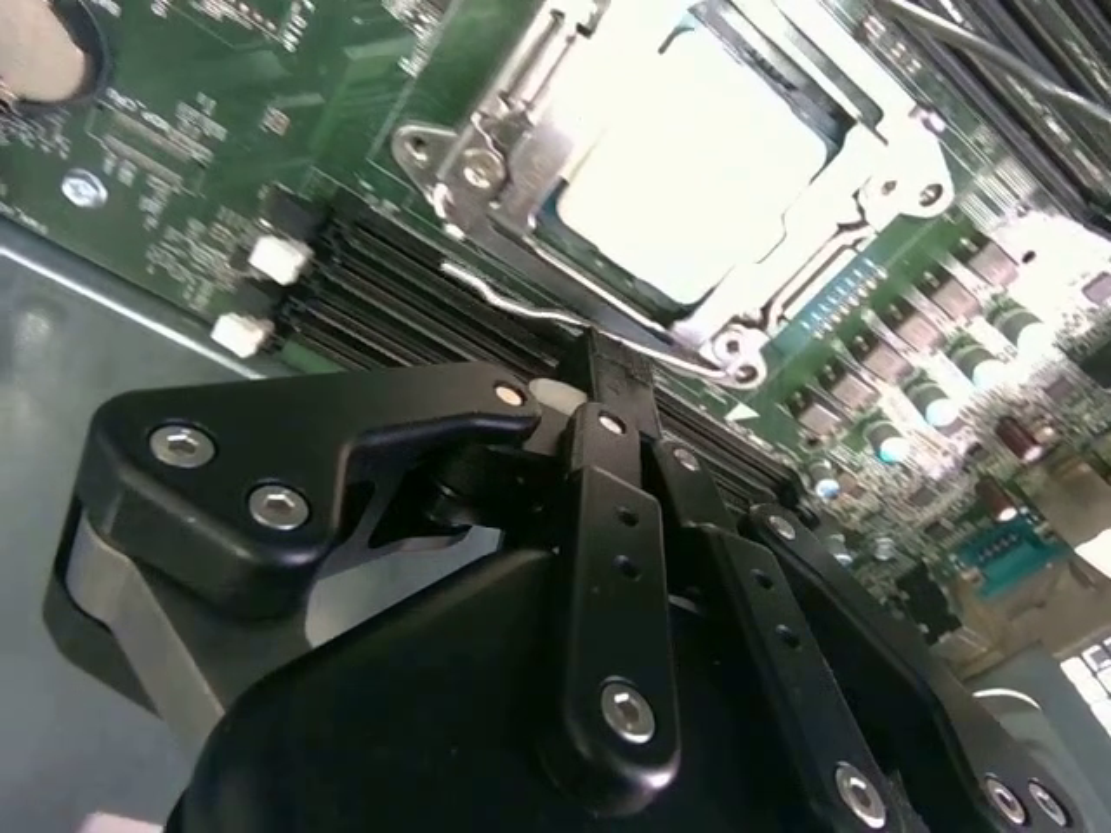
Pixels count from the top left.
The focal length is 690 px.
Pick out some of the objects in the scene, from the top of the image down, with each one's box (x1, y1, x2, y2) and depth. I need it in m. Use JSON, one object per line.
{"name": "green motherboard", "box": [0, 0, 1111, 588], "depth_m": 0.135}
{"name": "black memory slot", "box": [693, 3, 880, 148], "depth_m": 0.126}
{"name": "black memory slot", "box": [891, 21, 1092, 219], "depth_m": 0.141}
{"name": "black memory slot", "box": [279, 200, 797, 508], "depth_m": 0.155}

